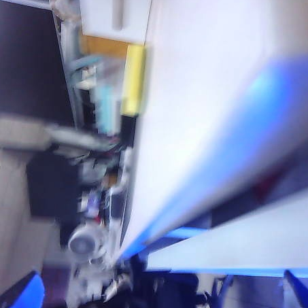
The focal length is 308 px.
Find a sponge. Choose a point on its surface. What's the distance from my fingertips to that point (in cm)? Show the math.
Where the fingertips would meet: at (159, 274), depth ~ 9.6 cm
Sponge: at (134, 78), depth ~ 50.7 cm
Ahead = object depth - fingertip depth = 50.7 - 9.6 = 41.1 cm
Right of the fingertips ~ -8.0 cm
Down from the fingertips ~ -16.1 cm
Straight-line distance = sqrt(ahead**2 + right**2 + down**2) = sqrt(41.1**2 + (-8.0)**2 + (-16.1)**2) = 44.9 cm
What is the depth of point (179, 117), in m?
0.146
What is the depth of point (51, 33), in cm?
64.8
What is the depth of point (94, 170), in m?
1.978
